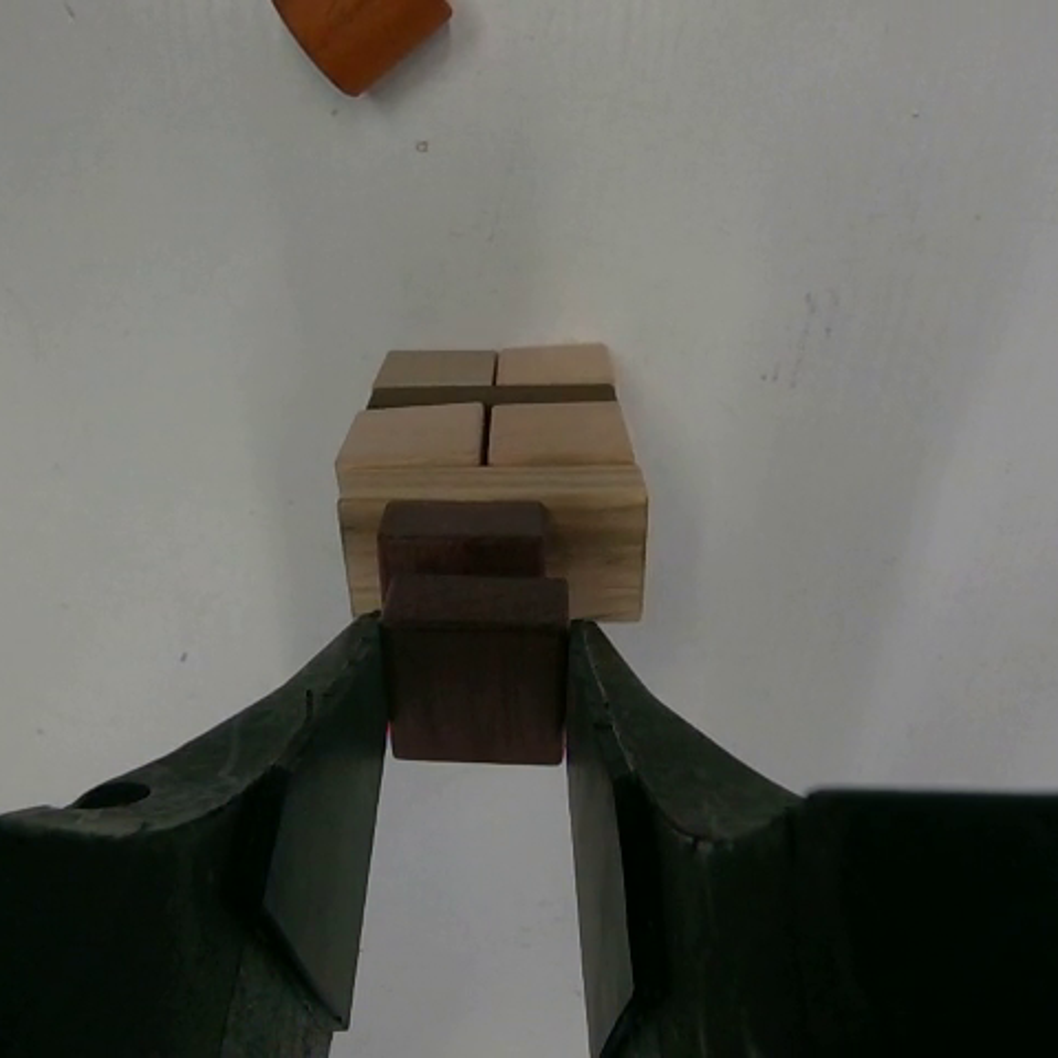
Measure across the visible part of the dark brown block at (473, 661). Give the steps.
True span ≈ 3.2 cm
Edges: (471, 762), (476, 577)
Span in the image = sqrt((476 - 471)^2 + (762 - 577)^2) = 185 px
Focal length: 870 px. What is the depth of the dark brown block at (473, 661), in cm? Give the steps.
Distance from the camera = focal length * true span / span in the image = 870 * 3.2 / 185 = 15.0 cm
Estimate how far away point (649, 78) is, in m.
0.208
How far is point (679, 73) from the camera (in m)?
0.207
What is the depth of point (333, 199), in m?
0.223
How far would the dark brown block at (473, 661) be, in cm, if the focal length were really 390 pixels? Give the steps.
Distance from the camera = focal length * true span / span in the image = 390 * 3.2 / 185 = 6.7 cm
